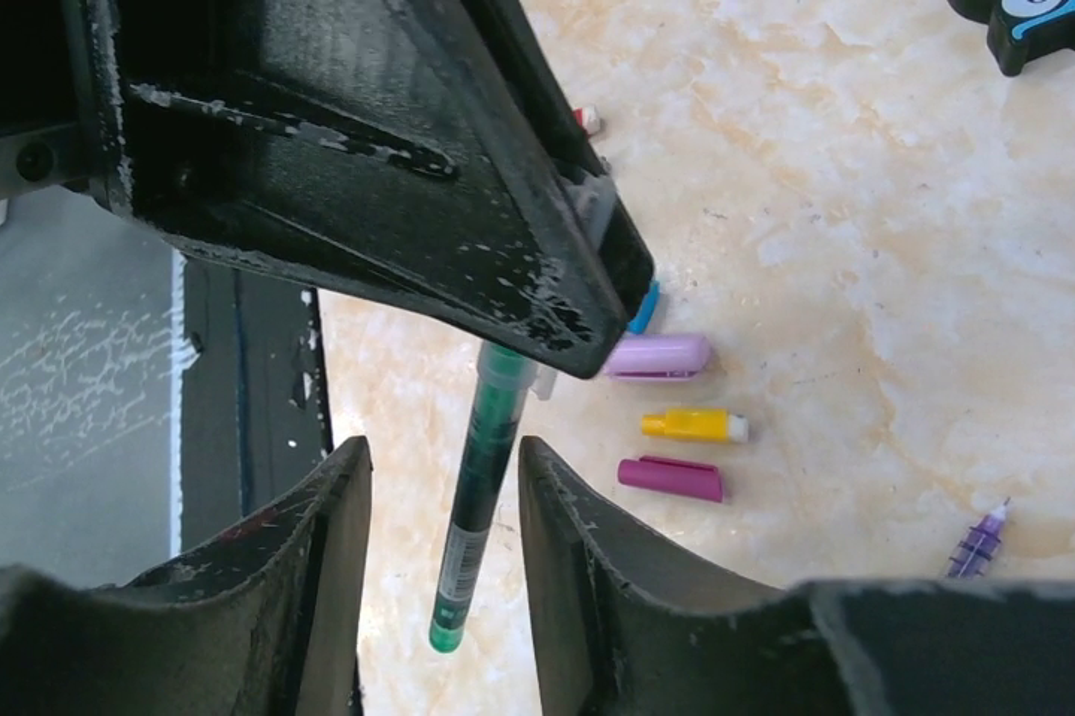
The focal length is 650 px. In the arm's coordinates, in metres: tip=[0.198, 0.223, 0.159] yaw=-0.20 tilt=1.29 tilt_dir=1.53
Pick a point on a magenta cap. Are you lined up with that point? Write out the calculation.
Magenta cap: pixel (671, 478)
Going straight down, the gripper lands at: (620, 526)
Offset right in the image ≈ 0.024 m
Offset up in the image ≈ 0.016 m
Image right, in the arm's axes = (cos(yaw), sin(yaw)) = (cos(-0.20), sin(-0.20)) = (0.980, -0.199)
Image up, in the arm's axes = (-sin(yaw), cos(yaw)) = (0.199, 0.980)
Move = offset right * image right + offset up * image up = 0.024 * (0.980, -0.199) + 0.016 * (0.199, 0.980) = (0.027, 0.011) m
Goal = tip + move = (0.198, 0.223) + (0.027, 0.011) = (0.225, 0.234) m
Distance to move = sqrt(0.027^2 + 0.011^2) = 0.029 m
Lined up (within 0.02 m)? 0.029 >= 0.02, so no
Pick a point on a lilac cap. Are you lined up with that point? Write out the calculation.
Lilac cap: pixel (654, 357)
Going straight down, the gripper lands at: (620, 526)
Offset right in the image ≈ 0.026 m
Offset up in the image ≈ 0.064 m
Image right, in the arm's axes = (cos(yaw), sin(yaw)) = (cos(-0.20), sin(-0.20)) = (0.980, -0.199)
Image up, in the arm's axes = (-sin(yaw), cos(yaw)) = (0.199, 0.980)
Move = offset right * image right + offset up * image up = 0.026 * (0.980, -0.199) + 0.064 * (0.199, 0.980) = (0.038, 0.058) m
Goal = tip + move = (0.198, 0.223) + (0.038, 0.058) = (0.236, 0.281) m
Distance to move = sqrt(0.038^2 + 0.058^2) = 0.069 m
Lined up (within 0.02 m)? 0.069 >= 0.02, so no
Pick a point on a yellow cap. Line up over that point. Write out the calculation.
Yellow cap: pixel (693, 427)
Going straight down, the gripper lands at: (620, 526)
Offset right in the image ≈ 0.036 m
Offset up in the image ≈ 0.036 m
Image right, in the arm's axes = (cos(yaw), sin(yaw)) = (cos(-0.20), sin(-0.20)) = (0.980, -0.199)
Image up, in the arm's axes = (-sin(yaw), cos(yaw)) = (0.199, 0.980)
Move = offset right * image right + offset up * image up = 0.036 * (0.980, -0.199) + 0.036 * (0.199, 0.980) = (0.042, 0.028) m
Goal = tip + move = (0.198, 0.223) + (0.042, 0.028) = (0.240, 0.251) m
Distance to move = sqrt(0.042^2 + 0.028^2) = 0.050 m
Lined up before moving (within 0.02 m)? 0.050 >= 0.02, so no
